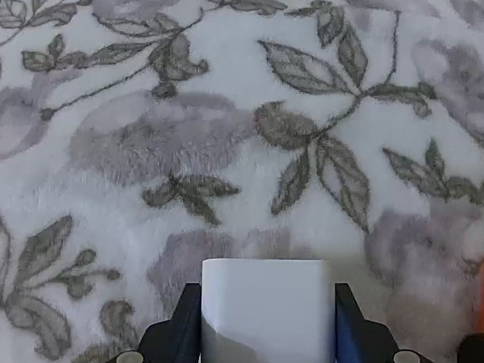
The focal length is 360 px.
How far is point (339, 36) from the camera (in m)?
0.174
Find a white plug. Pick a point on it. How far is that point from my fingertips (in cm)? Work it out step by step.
Where the fingertips would meet: pixel (262, 295), depth: about 13.1 cm
White plug: pixel (269, 312), depth: about 10.1 cm
Forward = object depth - fingertip depth = 10.1 - 13.1 = -3.0 cm
Right of the fingertips: about 0.2 cm
Down from the fingertips: about -0.2 cm
Distance = sqrt(forward^2 + right^2 + down^2) = sqrt((-3.0)^2 + 0.2^2 + (-0.2)^2) = 3.0 cm
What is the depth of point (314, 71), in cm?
16.5
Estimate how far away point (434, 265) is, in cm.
13.5
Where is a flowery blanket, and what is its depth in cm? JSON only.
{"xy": [111, 90], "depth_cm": 15.6}
